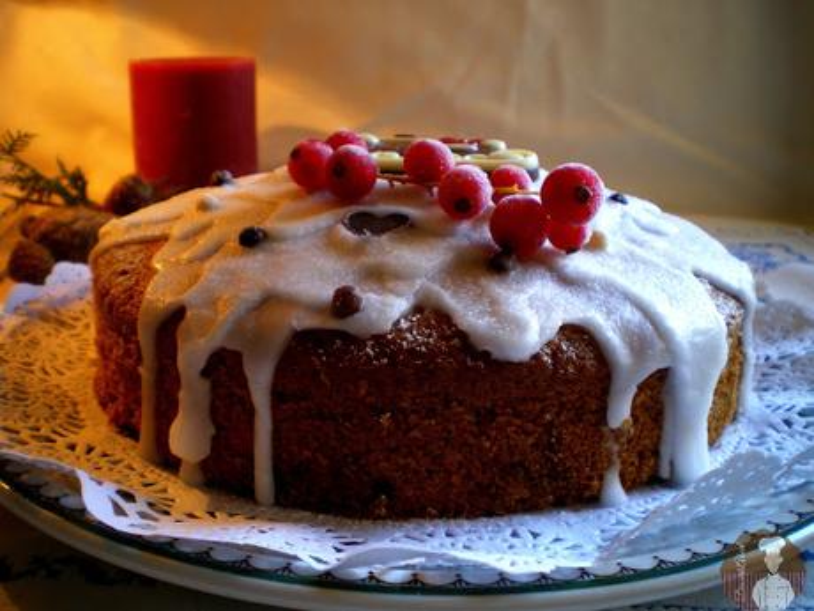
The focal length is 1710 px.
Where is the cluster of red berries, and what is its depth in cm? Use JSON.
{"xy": [462, 188], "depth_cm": 60.6}
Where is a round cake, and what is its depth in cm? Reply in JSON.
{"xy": [416, 349], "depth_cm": 56.9}
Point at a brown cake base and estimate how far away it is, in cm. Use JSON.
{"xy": [402, 413], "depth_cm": 57.4}
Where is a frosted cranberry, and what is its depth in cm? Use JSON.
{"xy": [519, 225], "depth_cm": 59.1}
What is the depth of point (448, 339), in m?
0.572
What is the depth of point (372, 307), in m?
0.575
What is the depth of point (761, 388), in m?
0.686
